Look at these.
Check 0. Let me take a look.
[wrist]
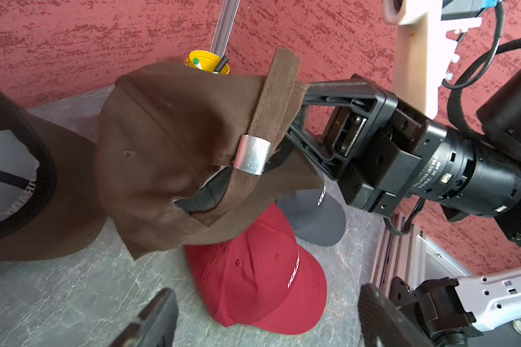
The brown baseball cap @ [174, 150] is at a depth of 166 mm.
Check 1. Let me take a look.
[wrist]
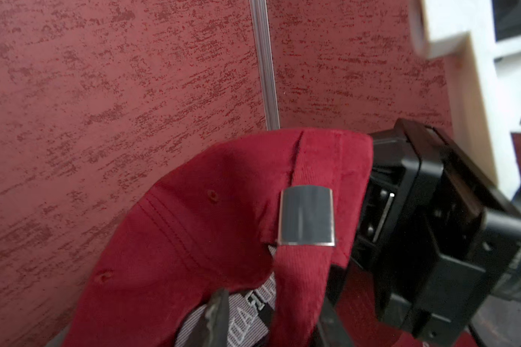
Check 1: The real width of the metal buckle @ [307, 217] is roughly 17 mm.
